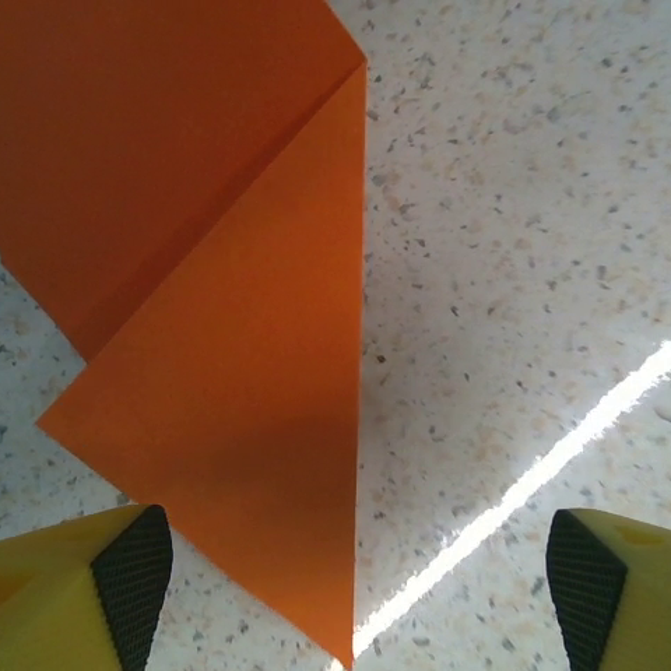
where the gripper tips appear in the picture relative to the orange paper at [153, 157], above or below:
Below
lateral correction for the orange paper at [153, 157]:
Left
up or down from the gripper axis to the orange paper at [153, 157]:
Up
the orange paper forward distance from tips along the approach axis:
69 mm
